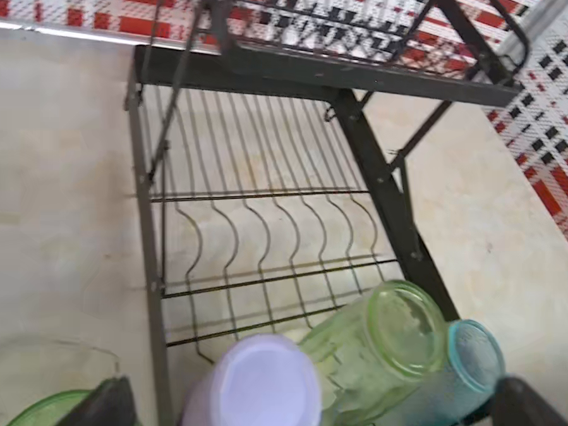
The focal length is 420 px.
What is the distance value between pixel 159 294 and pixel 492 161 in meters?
0.627

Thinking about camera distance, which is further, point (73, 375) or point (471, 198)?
point (471, 198)

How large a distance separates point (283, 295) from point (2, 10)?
46.2cm

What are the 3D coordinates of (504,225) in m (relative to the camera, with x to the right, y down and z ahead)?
(0.345, 0.016, 0.649)

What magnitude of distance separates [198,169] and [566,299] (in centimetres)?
55.3

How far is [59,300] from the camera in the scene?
369 mm

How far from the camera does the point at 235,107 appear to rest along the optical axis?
557 mm

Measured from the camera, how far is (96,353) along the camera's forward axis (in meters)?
0.361

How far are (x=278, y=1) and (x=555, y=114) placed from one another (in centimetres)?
54.9

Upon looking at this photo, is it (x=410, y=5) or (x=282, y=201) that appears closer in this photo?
(x=282, y=201)

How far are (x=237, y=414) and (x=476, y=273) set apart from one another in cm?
44.4

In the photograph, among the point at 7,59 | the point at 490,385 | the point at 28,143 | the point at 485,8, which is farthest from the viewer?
the point at 485,8

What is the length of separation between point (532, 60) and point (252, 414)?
83.3 centimetres

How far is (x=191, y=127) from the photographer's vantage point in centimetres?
51.1

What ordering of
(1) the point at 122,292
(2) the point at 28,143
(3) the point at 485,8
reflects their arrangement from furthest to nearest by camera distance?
(3) the point at 485,8 → (2) the point at 28,143 → (1) the point at 122,292

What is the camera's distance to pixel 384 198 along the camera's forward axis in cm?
51.6

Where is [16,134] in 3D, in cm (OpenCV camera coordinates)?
(-25.5, -7.3, 42.4)

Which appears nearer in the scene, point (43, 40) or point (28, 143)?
point (28, 143)

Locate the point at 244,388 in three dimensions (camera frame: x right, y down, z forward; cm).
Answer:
(-1.9, 8.4, 23.5)

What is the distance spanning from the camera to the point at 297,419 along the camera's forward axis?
0.234m

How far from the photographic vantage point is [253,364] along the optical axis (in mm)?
243

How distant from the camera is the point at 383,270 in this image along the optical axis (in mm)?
488

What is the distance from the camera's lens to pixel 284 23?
645 millimetres
